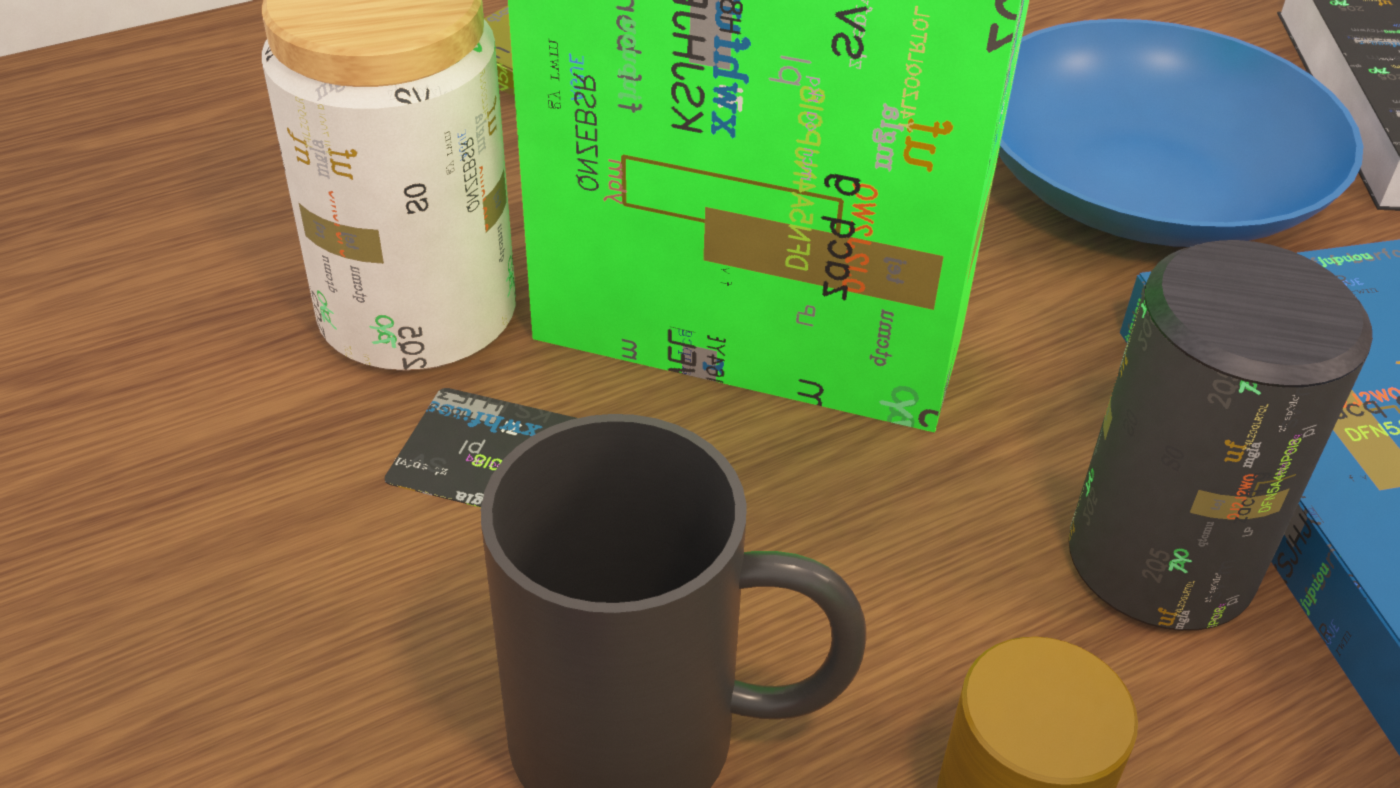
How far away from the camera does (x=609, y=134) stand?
1.655 ft

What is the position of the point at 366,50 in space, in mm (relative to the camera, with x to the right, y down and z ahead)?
(-110, -113, 470)

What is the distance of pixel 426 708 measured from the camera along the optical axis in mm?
456

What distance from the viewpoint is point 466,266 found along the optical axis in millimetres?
541

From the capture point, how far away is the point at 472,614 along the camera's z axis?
0.484 m

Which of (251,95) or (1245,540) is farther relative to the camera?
(251,95)

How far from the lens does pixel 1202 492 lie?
17.20 inches

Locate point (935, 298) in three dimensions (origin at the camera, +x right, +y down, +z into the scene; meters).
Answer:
(0.084, -0.034, 0.509)

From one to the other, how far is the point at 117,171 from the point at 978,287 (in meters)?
0.400

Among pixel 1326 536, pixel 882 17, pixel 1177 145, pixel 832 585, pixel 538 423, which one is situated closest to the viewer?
pixel 832 585

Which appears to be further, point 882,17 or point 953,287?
point 953,287

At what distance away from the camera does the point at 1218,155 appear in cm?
69.0

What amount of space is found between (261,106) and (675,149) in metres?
0.300

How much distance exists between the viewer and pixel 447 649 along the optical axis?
473 mm

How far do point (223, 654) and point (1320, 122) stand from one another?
0.533 meters

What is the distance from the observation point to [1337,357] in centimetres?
40.6

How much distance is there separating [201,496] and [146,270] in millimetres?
141
